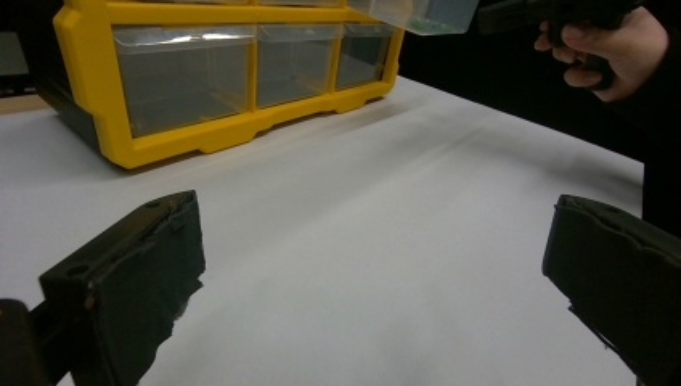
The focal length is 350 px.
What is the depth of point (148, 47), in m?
0.235
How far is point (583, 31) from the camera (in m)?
0.314
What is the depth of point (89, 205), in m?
0.237
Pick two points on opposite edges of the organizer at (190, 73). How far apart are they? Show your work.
Physical span ≈ 40.4 cm
Opposite edges: (37, 84), (392, 84)
Span in the image = 392 - 37 = 355 px
